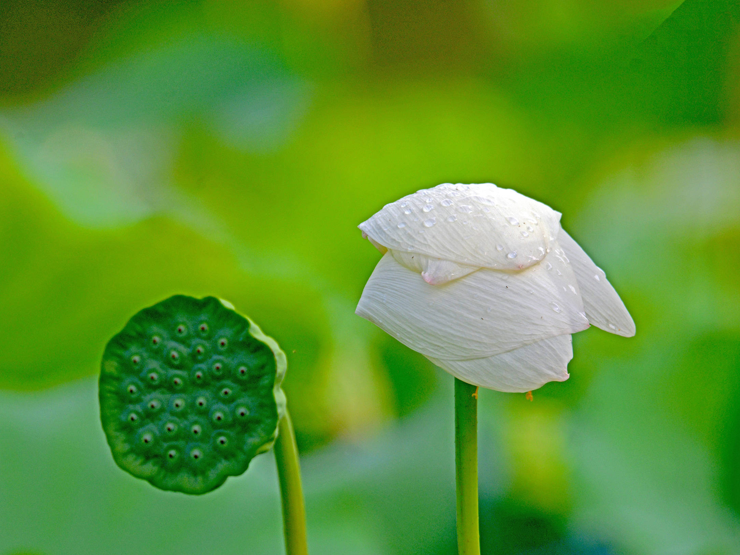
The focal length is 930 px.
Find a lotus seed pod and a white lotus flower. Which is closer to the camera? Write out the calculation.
Lotus seed pod: pixel (191, 394), depth ≈ 48.6 cm
White lotus flower: pixel (486, 285), depth ≈ 43.8 cm
Comparison: 43.8 < 48.6
Answer: white lotus flower
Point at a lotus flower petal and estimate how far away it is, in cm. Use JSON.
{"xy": [473, 307], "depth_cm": 43.5}
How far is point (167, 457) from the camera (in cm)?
47.5
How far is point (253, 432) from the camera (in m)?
0.47
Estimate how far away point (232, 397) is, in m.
0.48
